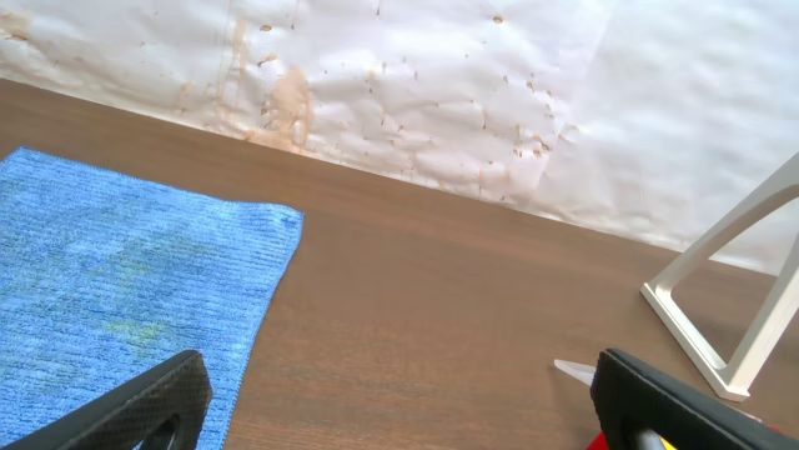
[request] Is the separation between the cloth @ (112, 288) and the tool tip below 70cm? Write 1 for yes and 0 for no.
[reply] 1
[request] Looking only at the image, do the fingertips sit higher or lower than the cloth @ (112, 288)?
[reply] lower
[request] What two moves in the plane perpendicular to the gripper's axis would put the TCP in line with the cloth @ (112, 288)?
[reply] 22.4cm left, 10.5cm down
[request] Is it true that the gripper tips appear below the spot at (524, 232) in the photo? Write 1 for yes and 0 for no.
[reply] 1
